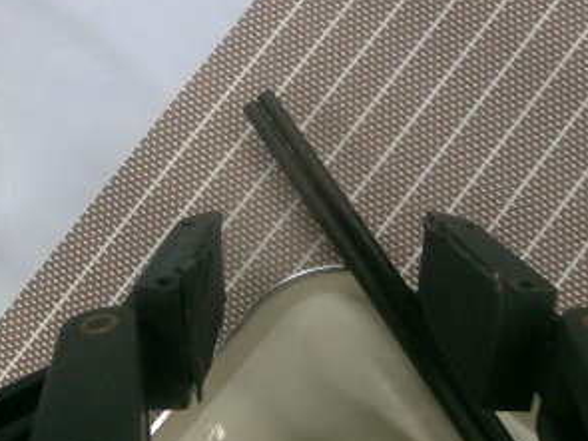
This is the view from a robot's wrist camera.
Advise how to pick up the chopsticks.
Close the gripper across both sticks near their middle and lift them gently together.
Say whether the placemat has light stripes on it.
Yes, it has light stripes.
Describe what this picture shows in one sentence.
Two black chopsticks rest side by side across the edge of a pale, glossy dish on a brown and white striped placemat, with dark gripper fingers on either side.
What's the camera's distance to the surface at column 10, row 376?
Its depth is about 132 mm.
